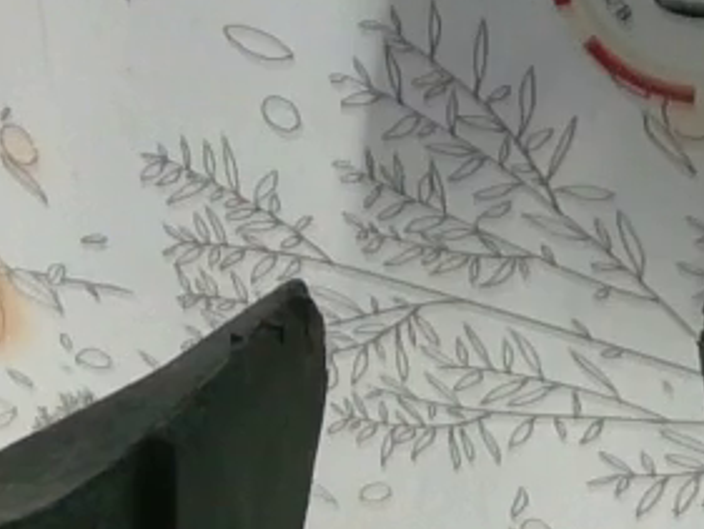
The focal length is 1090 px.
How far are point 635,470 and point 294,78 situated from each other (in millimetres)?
80

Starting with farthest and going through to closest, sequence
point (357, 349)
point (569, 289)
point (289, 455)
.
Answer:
point (357, 349) > point (569, 289) > point (289, 455)

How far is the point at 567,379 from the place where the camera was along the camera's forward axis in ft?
0.545

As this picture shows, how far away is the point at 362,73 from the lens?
0.155 m

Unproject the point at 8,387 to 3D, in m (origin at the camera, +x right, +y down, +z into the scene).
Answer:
(-0.068, 0.024, 0.234)

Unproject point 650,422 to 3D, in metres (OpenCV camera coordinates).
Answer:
(0.046, 0.024, 0.163)

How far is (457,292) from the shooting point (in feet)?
0.550

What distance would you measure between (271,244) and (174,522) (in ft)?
0.307

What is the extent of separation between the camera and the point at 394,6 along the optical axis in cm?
14.7

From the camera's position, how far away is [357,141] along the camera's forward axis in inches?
6.38

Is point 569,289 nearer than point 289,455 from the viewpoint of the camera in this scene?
No

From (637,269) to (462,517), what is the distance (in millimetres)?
64

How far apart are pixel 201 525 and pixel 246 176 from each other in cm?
8.6

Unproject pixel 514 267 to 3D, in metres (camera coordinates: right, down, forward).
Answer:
(0.024, 0.000, 0.160)

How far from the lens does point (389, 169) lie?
16.2 centimetres

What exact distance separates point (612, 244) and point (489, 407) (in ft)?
0.129

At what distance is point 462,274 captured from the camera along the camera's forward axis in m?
0.165

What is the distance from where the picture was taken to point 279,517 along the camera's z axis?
0.416 ft

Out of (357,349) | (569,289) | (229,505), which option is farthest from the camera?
(357,349)

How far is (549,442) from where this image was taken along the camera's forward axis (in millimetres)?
174

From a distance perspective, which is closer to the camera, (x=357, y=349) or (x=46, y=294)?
(x=357, y=349)

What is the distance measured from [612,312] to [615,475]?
3.1cm

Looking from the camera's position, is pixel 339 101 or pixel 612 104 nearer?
pixel 612 104
